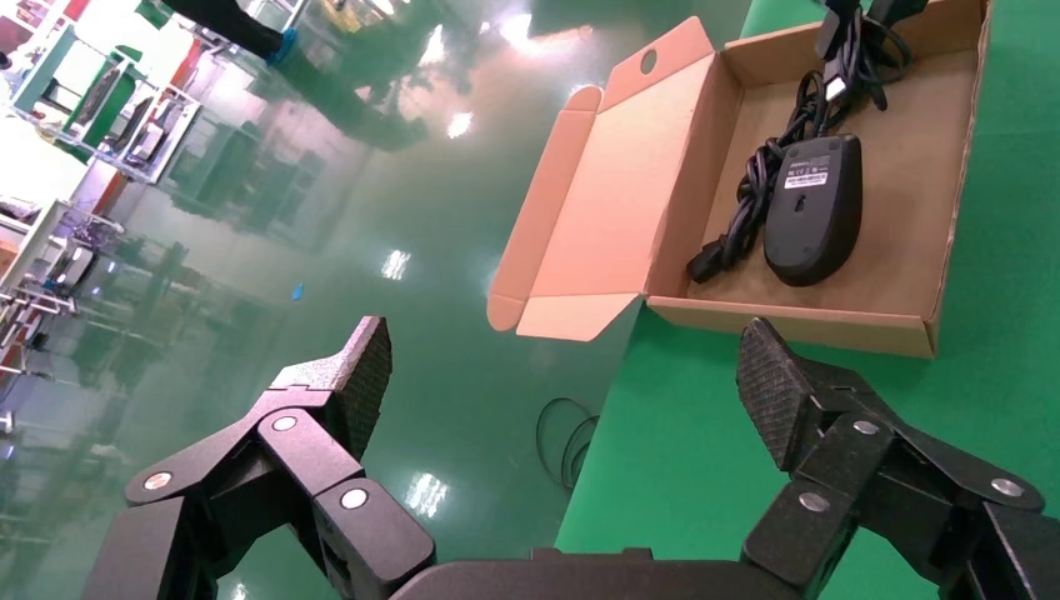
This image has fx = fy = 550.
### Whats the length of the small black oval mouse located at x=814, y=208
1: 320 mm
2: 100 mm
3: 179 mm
2: 100 mm

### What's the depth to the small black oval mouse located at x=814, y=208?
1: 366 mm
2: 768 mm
1: 366 mm

